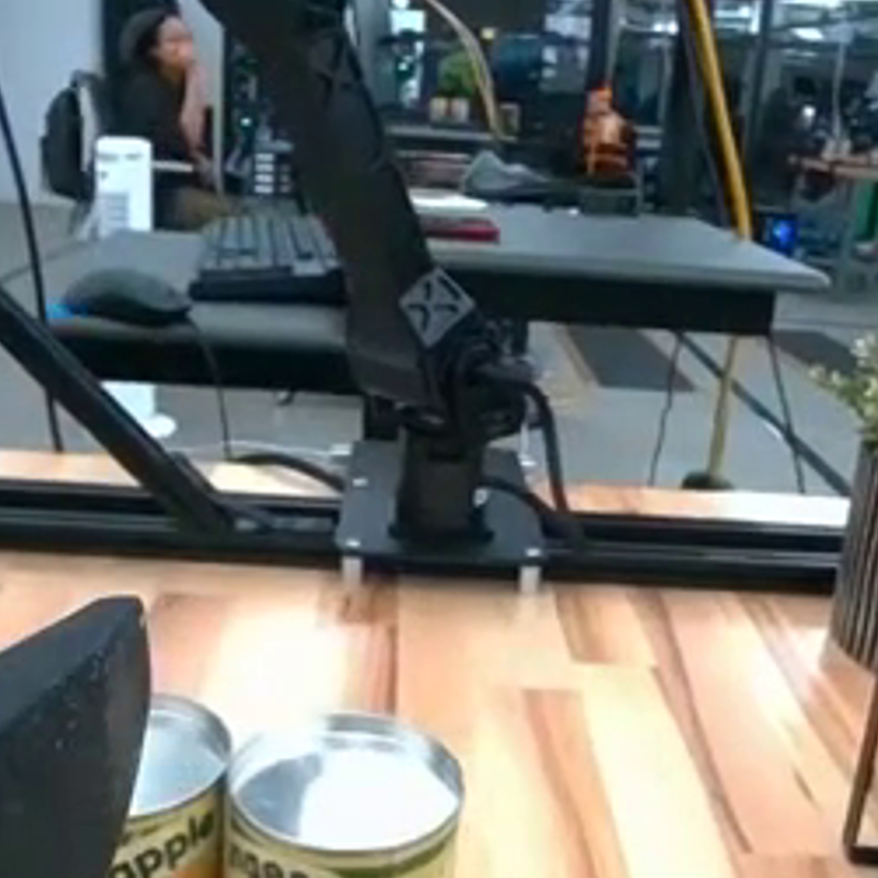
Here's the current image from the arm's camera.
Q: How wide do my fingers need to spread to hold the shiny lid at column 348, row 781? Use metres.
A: 0.065 metres.
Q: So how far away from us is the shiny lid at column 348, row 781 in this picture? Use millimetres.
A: 323 millimetres.
